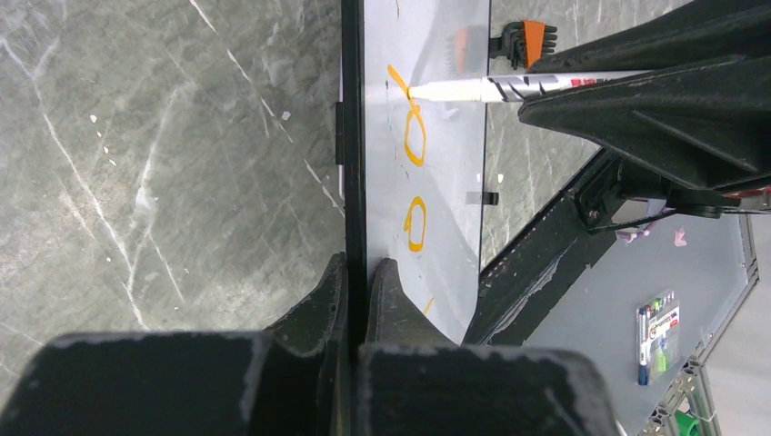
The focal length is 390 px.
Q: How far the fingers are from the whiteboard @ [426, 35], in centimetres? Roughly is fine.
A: Approx. 10 cm
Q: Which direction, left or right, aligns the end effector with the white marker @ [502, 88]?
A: Right
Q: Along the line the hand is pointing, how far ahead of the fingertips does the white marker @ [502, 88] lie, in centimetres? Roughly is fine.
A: Approx. 5 cm
